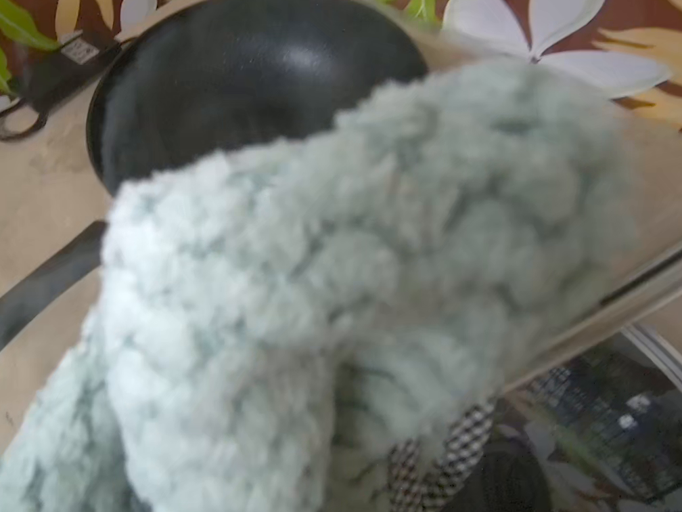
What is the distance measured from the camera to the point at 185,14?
1.487 feet

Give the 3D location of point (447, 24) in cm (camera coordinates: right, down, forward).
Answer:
(12.8, -27.5, 61.0)

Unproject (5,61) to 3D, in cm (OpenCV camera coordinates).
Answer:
(-45.0, -24.5, 50.7)

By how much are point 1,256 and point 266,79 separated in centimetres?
33.2

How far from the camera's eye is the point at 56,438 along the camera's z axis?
0.210 ft

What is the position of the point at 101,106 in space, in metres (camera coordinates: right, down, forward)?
(-0.228, -0.133, 0.387)

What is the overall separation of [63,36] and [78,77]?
122mm

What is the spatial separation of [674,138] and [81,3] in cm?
70.5

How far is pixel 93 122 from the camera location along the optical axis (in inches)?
14.62

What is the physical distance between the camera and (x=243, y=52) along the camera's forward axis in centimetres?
48.2

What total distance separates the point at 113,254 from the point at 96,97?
0.415 meters

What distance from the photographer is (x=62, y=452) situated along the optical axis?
2.51 inches

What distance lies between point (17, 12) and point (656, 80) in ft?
2.371

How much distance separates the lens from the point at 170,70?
45.0 centimetres

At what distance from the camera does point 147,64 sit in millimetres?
434

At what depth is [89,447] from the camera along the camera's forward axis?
0.064m

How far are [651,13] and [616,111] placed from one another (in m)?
0.092

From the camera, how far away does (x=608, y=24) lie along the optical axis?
50.9cm
